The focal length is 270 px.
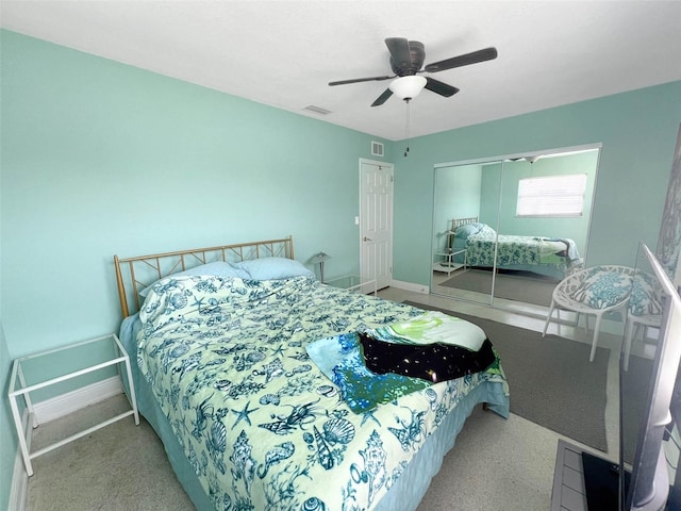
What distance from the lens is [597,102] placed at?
293 cm

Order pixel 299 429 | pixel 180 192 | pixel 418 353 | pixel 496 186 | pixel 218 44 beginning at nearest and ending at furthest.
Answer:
pixel 299 429 → pixel 418 353 → pixel 218 44 → pixel 180 192 → pixel 496 186

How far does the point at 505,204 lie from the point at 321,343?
3.46 m

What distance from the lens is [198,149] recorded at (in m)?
2.52

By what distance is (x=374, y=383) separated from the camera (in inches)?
50.8

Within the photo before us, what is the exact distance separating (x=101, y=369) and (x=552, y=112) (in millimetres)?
5200

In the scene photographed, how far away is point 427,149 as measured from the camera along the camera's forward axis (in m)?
4.32

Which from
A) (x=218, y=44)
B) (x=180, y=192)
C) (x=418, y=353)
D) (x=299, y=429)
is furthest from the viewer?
(x=180, y=192)

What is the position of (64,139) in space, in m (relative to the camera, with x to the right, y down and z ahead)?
(-1.94, -0.81, 1.92)

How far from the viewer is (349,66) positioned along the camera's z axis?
219cm

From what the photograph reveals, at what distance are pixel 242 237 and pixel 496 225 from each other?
3389 millimetres

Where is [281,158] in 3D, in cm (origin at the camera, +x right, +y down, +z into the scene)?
(-69, -113, 318)

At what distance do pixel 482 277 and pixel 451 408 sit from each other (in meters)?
3.21

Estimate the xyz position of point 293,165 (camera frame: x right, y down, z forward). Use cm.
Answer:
(-57, -109, 331)

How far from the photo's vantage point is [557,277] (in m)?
3.80

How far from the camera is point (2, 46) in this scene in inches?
66.4

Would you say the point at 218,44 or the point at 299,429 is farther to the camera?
the point at 218,44

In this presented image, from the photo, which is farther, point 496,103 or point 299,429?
point 496,103

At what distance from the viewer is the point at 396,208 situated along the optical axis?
4.86 m

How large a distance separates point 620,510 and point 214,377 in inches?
62.2

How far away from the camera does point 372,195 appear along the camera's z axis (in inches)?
176

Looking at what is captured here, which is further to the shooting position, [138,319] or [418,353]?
[138,319]

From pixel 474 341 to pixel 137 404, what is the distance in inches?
94.1
